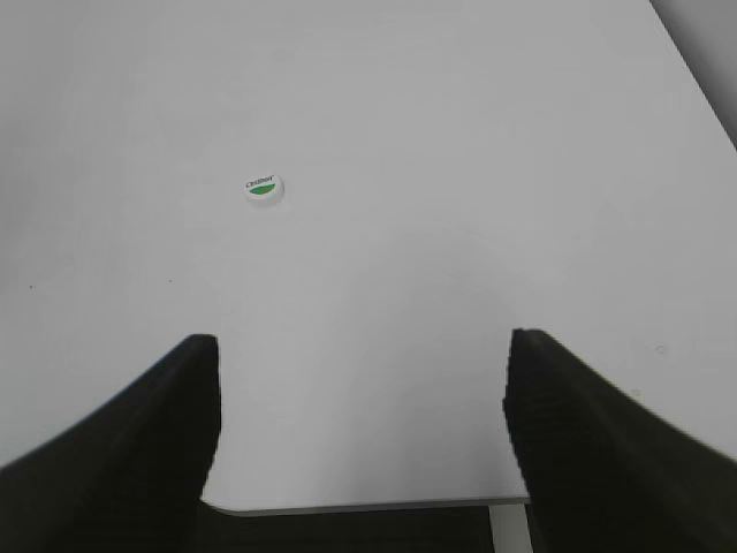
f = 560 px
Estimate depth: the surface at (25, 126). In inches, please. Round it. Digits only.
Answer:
20
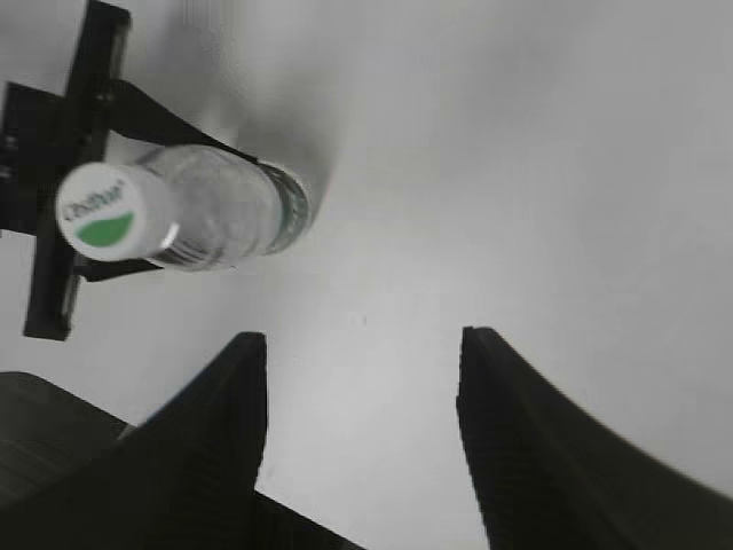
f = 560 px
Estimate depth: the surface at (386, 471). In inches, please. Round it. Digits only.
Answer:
14
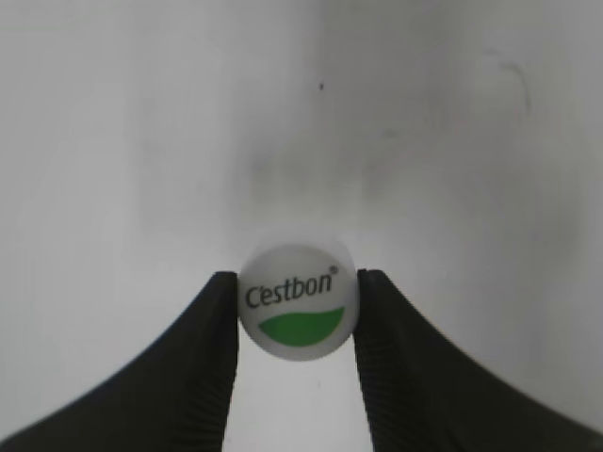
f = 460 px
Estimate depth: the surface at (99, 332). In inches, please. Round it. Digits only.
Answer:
6
